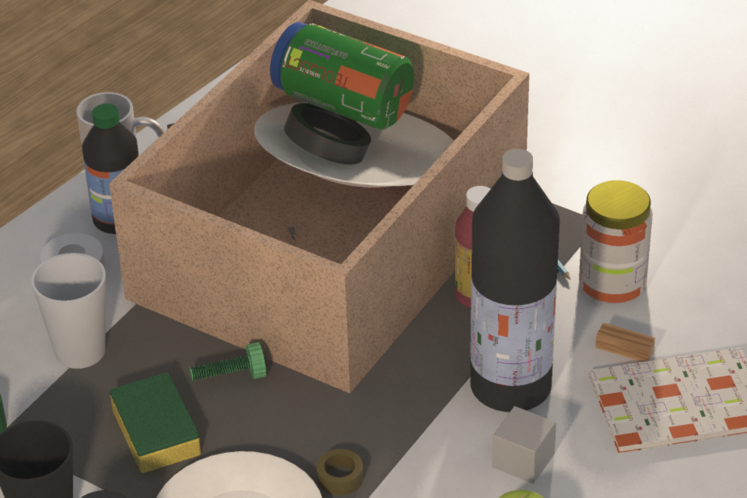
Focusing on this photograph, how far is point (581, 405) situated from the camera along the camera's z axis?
2.22 metres

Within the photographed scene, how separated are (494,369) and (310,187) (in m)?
0.43

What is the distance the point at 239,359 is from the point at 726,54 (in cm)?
83.3

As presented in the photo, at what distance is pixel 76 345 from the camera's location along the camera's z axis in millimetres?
2244

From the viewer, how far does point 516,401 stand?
2198 mm

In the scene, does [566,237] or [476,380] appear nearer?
[476,380]

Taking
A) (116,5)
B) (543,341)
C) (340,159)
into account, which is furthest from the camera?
(116,5)

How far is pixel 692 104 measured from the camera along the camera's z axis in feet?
8.55

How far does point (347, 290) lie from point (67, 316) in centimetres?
30.8

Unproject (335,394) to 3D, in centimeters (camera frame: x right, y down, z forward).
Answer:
(-4.1, 15.7, 223.3)

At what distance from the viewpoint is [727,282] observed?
2357 mm

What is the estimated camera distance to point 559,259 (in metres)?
2.39

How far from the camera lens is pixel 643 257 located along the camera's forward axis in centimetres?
230.0

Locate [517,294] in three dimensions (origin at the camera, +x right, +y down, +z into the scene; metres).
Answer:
(0.146, 0.046, 2.096)

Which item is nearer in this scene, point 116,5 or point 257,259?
point 257,259

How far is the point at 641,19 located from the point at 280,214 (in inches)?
23.91

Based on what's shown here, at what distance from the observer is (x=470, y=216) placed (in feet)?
7.42
